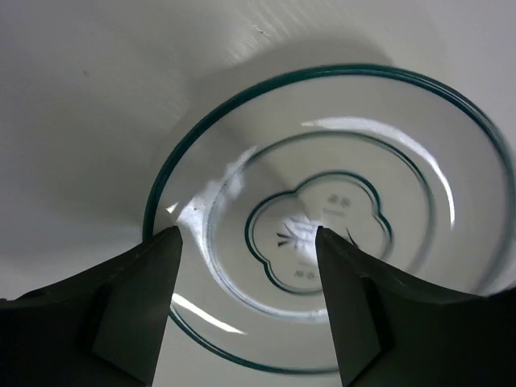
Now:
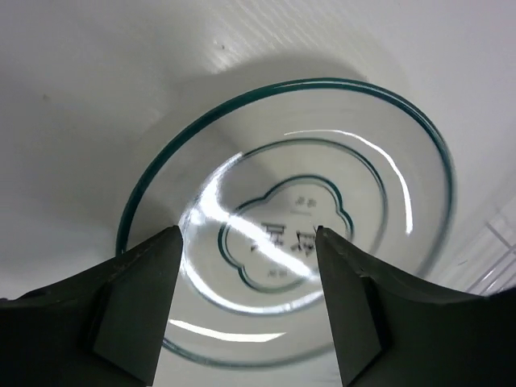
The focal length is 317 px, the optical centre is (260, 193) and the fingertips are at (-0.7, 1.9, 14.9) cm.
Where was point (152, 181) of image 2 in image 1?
[170, 177]
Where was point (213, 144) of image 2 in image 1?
[229, 139]
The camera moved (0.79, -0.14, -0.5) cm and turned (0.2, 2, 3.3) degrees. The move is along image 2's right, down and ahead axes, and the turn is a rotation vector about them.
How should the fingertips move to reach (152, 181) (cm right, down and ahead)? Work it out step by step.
Same point in image 1: (170, 177)
Lens distortion: small
With the camera's turn undone = (170, 177) rotated by (-0.2, -2, -3.3) degrees = (157, 184)
Shift in x = 157 - 152 = 5 px, too small to triangulate
Depth by eye ≈ 13.8 cm
Right of the camera = (x - centre x) × depth / focal length = (152 - 260) × 13.8 / 317 = -4.7 cm
Down from the camera = (y - centre y) × depth / focal length = (181 - 193) × 13.8 / 317 = -0.5 cm
From the fingertips = (right, down, depth) - fingertips = (-4.7, -0.5, 13.8) - (-0.7, 1.9, 14.9) = (-4.0, -2.4, -1.1) cm
Is that point where the fingertips would close? no
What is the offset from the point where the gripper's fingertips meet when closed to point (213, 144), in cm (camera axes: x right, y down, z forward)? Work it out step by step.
Same point in image 1: (229, 139)
Lens distortion: small
With the camera's turn undone = (229, 139) rotated by (-0.2, -2, -3.3) degrees = (215, 142)
Shift in x = 215 - 213 = 2 px, too small to triangulate
Depth by eye ≈ 14.0 cm
Right of the camera = (x - centre x) × depth / focal length = (213 - 260) × 14.0 / 317 = -2.1 cm
Down from the camera = (y - centre y) × depth / focal length = (144 - 193) × 14.0 / 317 = -2.2 cm
From the fingertips = (right, down, depth) - fingertips = (-2.1, -2.2, 14.0) - (-0.7, 1.9, 14.9) = (-1.4, -4.1, -0.9) cm
Is that point where the fingertips would close? no
